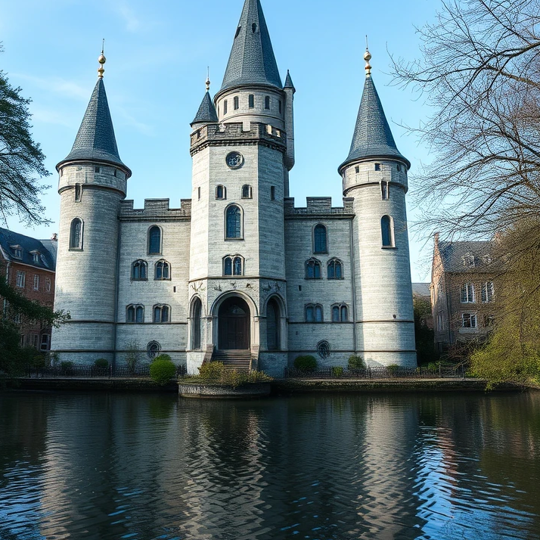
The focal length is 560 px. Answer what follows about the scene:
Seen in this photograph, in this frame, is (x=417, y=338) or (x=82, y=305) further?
(x=417, y=338)

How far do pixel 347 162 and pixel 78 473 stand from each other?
1126 inches

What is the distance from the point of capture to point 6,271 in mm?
41465

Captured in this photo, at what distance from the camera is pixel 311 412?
72.0 ft

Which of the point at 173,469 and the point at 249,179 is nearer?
the point at 173,469

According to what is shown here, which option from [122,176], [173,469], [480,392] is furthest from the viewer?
[122,176]

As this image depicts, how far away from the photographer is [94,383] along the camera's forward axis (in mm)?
30594

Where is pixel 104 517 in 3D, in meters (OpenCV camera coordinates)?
(-2.53, 3.77, 8.72)

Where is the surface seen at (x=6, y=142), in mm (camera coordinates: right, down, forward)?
(-10905, -5263, 22287)

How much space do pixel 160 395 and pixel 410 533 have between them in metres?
22.4

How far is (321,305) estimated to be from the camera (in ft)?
118

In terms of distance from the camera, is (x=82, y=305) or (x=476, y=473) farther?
(x=82, y=305)

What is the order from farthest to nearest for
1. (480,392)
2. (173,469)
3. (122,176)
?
1. (122,176)
2. (480,392)
3. (173,469)

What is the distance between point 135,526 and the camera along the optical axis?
27.5ft

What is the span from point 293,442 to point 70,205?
25317mm

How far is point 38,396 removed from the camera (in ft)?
91.2

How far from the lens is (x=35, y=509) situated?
8987 mm

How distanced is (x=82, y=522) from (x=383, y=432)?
10.7 metres

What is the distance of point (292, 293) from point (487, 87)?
28.6m

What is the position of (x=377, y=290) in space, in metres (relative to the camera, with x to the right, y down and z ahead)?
(6.43, 1.16, 34.69)

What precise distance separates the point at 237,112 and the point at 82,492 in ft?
101

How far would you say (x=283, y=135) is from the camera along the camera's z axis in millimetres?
35689

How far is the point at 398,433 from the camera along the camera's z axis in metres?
17.1
